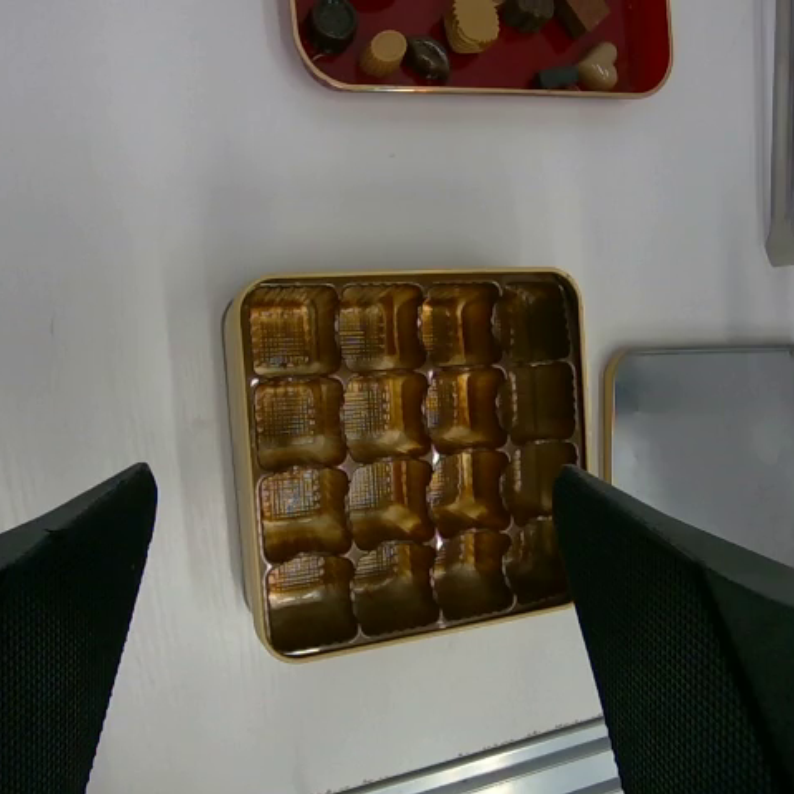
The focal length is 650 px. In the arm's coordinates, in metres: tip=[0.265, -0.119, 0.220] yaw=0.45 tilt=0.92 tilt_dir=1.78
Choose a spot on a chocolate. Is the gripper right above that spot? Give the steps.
Chocolate: pixel (426, 57)
Spot straight below the gripper: (258, 445)
Gap right in the picture: about 0.096 m
Gap up in the picture: about 0.209 m
Picture right, in the arm's axes = (cos(yaw), sin(yaw)) = (cos(0.45), sin(0.45)) = (0.900, 0.435)
Picture up, in the arm's axes = (-sin(yaw), cos(yaw)) = (-0.435, 0.900)
Move = gap right * picture right + gap up * picture up = 0.096 * (0.900, 0.435) + 0.209 * (-0.435, 0.900) = (-0.005, 0.230) m
Goal = tip + move = (0.265, -0.119) + (-0.005, 0.230) = (0.260, 0.111) m
Distance to move = sqrt((-0.005)^2 + 0.230^2) = 0.230 m
Lined up (within 0.02 m)? 0.230 >= 0.02, so no
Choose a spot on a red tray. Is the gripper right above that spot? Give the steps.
Red tray: pixel (637, 25)
Spot straight below the gripper: (258, 445)
Gap right in the picture: about 0.243 m
Gap up in the picture: about 0.257 m
Picture right, in the arm's axes = (cos(yaw), sin(yaw)) = (cos(0.45), sin(0.45)) = (0.900, 0.435)
Picture up, in the arm's axes = (-sin(yaw), cos(yaw)) = (-0.435, 0.900)
Move = gap right * picture right + gap up * picture up = 0.243 * (0.900, 0.435) + 0.257 * (-0.435, 0.900) = (0.107, 0.337) m
Goal = tip + move = (0.265, -0.119) + (0.107, 0.337) = (0.372, 0.218) m
Distance to move = sqrt(0.107^2 + 0.337^2) = 0.354 m
Lined up (within 0.02 m)? 0.354 >= 0.02, so no
